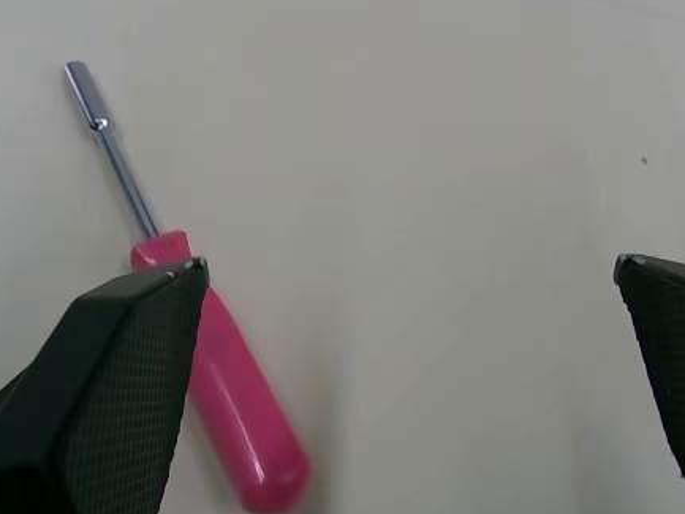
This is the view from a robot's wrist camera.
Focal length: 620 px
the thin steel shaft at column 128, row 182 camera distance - 20.9 cm
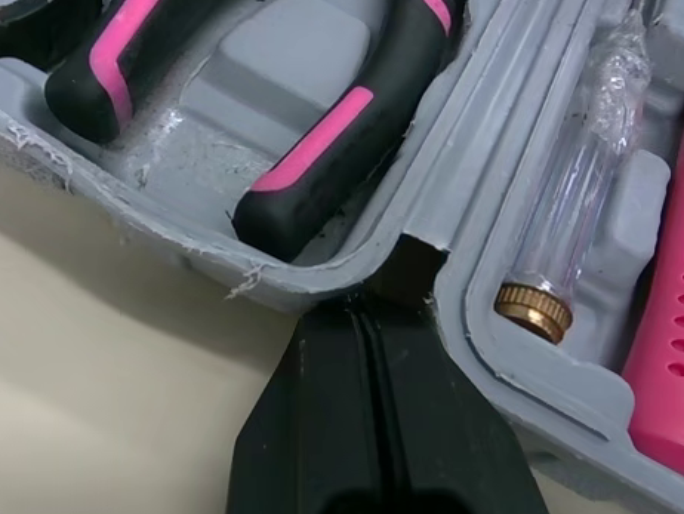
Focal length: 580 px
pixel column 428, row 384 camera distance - 6.8 cm
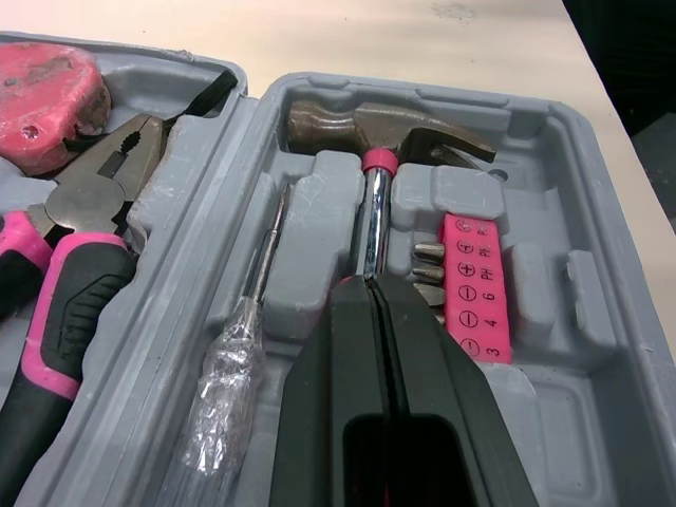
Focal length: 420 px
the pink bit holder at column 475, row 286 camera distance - 10.5 cm
